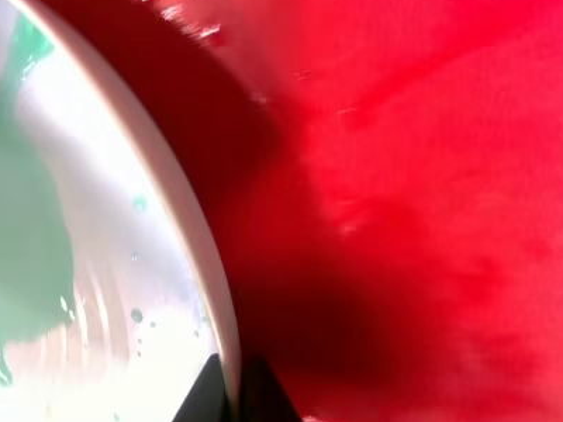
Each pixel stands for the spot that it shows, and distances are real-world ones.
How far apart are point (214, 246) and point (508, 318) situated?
5.4 cm

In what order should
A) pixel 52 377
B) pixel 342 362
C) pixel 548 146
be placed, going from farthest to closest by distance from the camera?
1. pixel 52 377
2. pixel 342 362
3. pixel 548 146

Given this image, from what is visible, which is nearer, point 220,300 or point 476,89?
point 476,89

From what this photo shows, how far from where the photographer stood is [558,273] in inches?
2.91

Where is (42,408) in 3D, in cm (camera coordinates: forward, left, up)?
(12.2, 6.7, -5.6)

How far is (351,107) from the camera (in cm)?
7.8

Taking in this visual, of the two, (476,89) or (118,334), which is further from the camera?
(118,334)

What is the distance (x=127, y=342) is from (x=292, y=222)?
0.171ft

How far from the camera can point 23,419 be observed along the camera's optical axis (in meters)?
0.126

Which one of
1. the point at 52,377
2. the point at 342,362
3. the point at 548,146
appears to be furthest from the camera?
the point at 52,377

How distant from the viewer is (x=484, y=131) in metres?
0.072

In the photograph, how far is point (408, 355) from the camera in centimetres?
8.5

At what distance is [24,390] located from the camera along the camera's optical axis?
124mm

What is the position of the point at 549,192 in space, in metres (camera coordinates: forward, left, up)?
(0.071, -0.040, 0.003)

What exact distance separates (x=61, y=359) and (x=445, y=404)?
0.093m

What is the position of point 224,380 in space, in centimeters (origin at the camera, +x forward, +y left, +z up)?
(7.9, 1.0, -2.9)

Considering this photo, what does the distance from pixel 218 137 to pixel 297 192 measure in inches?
0.73

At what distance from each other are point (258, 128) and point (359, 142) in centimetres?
1.9

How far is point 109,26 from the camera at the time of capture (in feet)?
0.289

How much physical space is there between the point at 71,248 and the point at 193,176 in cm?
3.8

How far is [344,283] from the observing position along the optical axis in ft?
0.282

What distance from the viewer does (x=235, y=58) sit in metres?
0.082
